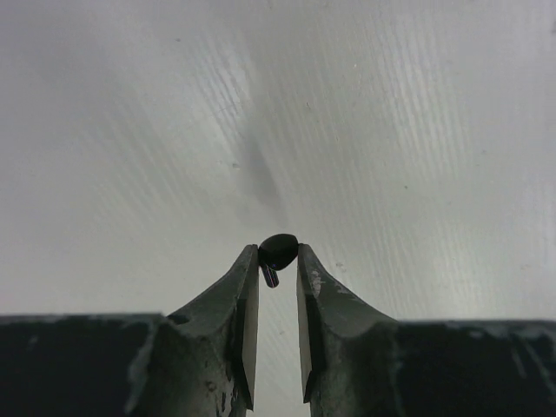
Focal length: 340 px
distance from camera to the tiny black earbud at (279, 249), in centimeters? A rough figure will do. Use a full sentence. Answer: The distance from the camera to the tiny black earbud at (279, 249) is 14 cm.
